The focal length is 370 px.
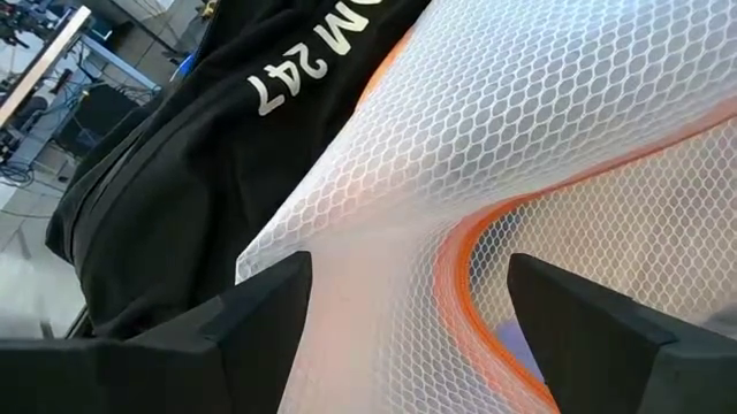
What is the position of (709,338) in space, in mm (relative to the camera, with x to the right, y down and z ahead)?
(57, 22, 62)

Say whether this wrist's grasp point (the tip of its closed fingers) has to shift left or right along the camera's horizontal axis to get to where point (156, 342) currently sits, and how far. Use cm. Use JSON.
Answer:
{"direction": "left", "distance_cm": 4.4}

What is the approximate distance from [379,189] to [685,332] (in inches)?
2.83

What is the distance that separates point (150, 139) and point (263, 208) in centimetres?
7.9

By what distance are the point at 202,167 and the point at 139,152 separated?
0.125 feet

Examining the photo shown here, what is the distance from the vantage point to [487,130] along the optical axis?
3.99 inches

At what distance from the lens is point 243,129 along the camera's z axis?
0.233 meters

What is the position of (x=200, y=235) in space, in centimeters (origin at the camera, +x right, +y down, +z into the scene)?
(-9.3, 1.4, 20.3)

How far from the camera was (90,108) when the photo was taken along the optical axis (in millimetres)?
2184

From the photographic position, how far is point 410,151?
0.105 meters

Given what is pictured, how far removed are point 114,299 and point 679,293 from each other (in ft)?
0.901

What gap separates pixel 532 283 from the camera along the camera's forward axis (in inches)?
3.66

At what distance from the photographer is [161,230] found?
203 millimetres

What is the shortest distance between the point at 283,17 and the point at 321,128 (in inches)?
3.45

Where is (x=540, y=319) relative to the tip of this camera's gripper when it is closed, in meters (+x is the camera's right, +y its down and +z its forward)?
(0.031, 0.007, -0.020)

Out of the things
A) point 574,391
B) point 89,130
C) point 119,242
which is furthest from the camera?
point 89,130

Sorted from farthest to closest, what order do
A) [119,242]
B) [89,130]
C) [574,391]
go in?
1. [89,130]
2. [119,242]
3. [574,391]

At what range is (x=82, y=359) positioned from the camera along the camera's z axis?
0.120ft

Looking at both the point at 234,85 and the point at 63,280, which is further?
the point at 63,280

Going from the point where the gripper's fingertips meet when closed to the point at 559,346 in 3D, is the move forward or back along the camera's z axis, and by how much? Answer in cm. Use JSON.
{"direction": "back", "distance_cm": 2.7}

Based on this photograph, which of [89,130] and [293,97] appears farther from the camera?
[89,130]

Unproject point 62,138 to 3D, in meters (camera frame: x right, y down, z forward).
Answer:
(-1.933, -0.449, 2.306)

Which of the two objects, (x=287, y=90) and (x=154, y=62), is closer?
(x=287, y=90)

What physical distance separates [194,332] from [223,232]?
0.512ft

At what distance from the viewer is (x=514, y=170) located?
10.7cm

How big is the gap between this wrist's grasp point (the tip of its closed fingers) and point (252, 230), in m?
0.125

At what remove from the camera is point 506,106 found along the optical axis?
10.0 centimetres
